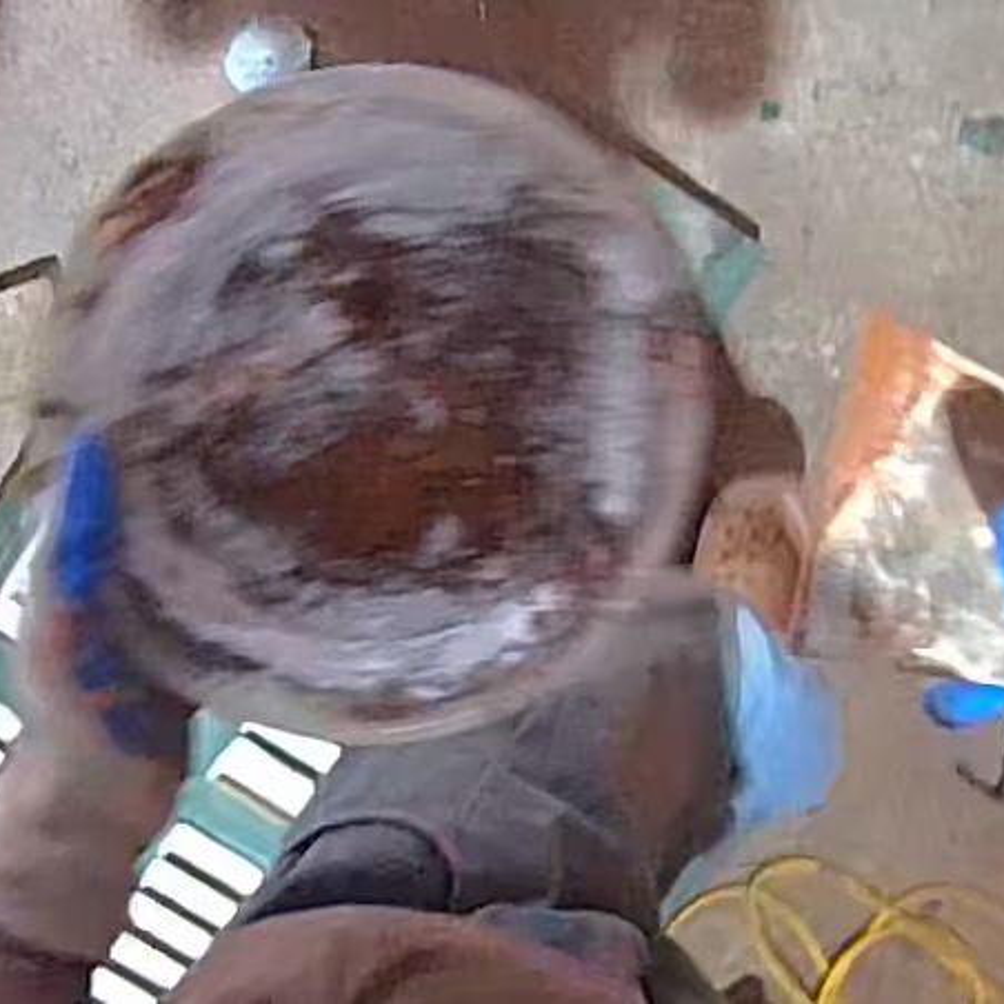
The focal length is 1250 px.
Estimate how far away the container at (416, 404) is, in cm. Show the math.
Endpoints: (364, 64), (364, 743)
Real size ≈ 23.5 cm
Size in the image = 743 - 64 = 679 px
Distance from the camera = focal length * real size / size in the image = 1250 * 23.5 / 679 = 43.3 cm
